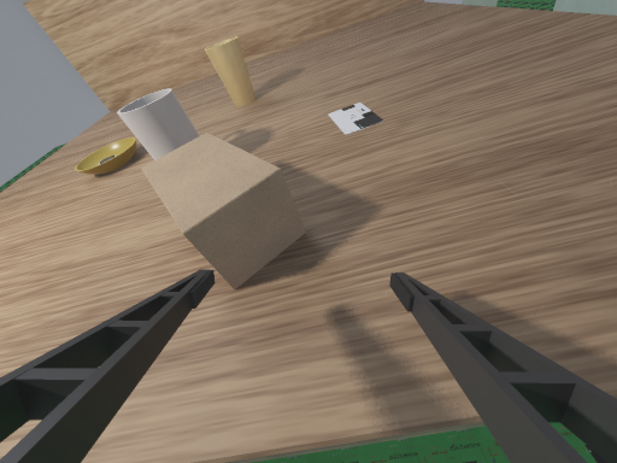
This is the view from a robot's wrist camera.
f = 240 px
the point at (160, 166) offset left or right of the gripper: Left: 13.5 centimetres.
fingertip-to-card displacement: Right: 7.3 centimetres, then up: 12.0 centimetres, then forward: 25.9 centimetres.
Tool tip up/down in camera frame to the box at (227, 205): Up.
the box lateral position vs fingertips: Left: 4.9 centimetres.
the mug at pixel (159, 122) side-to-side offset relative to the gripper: Left: 17.0 centimetres.
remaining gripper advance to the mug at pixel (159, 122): 19.5 centimetres.
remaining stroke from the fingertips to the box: 3.8 centimetres.
